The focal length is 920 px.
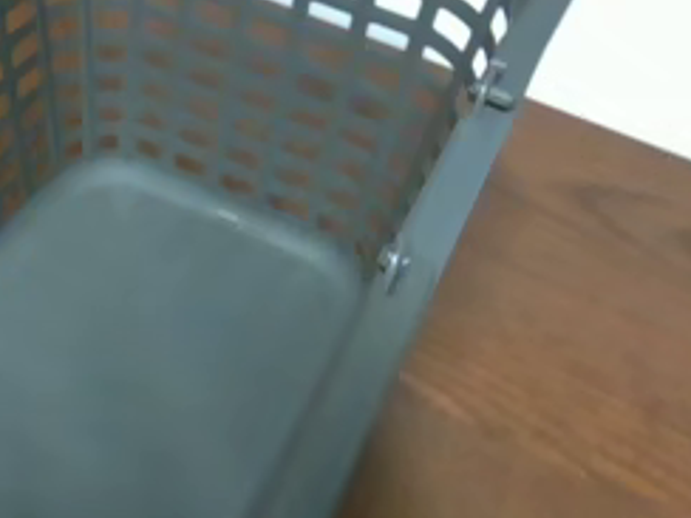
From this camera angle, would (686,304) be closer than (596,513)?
No

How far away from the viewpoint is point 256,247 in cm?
61.3

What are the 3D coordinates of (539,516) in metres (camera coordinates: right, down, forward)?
(0.108, 0.146, 0.539)

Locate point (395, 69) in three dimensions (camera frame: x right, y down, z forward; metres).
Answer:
(0.025, -0.104, 0.515)

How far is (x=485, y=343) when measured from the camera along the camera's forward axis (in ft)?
2.026

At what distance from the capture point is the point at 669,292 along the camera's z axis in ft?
2.235

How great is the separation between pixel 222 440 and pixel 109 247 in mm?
157

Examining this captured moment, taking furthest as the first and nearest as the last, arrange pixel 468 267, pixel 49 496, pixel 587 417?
pixel 468 267 > pixel 587 417 > pixel 49 496

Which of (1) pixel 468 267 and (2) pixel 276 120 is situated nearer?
(2) pixel 276 120

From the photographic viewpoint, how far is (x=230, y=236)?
2.022ft

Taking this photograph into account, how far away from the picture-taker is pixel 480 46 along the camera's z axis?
0.472 meters

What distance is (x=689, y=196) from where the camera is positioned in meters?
0.760

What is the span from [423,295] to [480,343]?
0.354m

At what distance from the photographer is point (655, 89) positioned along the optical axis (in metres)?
0.771

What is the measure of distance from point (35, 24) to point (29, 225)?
5.20 inches

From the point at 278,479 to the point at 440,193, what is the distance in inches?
4.67

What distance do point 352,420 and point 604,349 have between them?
1.410ft

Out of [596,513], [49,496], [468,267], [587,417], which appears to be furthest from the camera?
[468,267]

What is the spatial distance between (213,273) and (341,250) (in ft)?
0.278

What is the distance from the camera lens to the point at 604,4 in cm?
74.4

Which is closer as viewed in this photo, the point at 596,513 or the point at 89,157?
the point at 596,513

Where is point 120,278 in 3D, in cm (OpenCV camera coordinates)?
(-14.4, 1.3, 57.4)

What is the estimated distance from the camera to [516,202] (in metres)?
0.718
